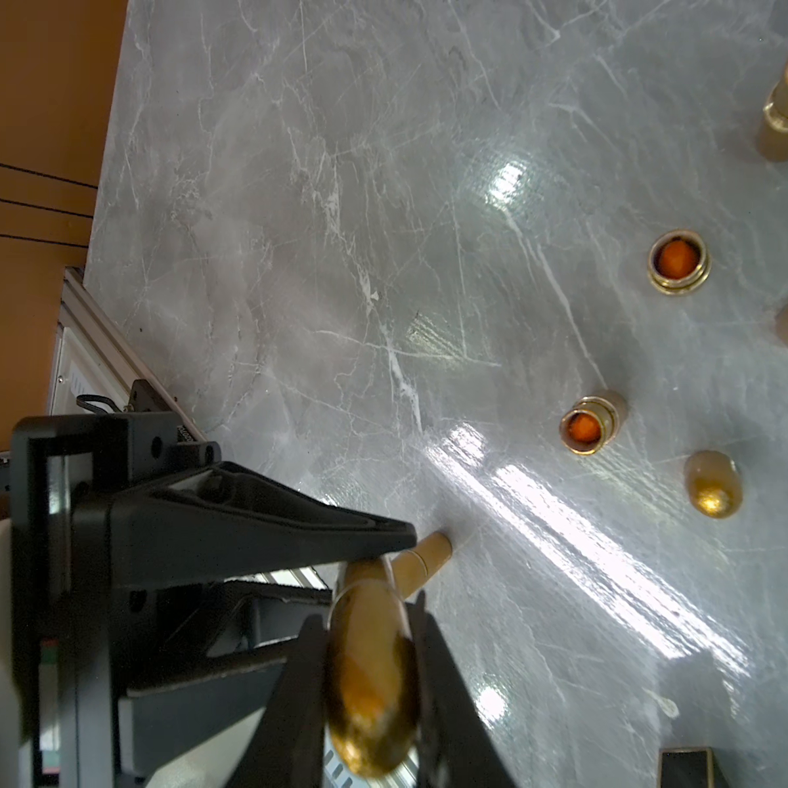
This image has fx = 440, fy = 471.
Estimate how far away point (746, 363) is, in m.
0.180
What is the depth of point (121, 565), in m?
0.107
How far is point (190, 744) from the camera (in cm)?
11.0
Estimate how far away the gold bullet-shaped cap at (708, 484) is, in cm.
15.5
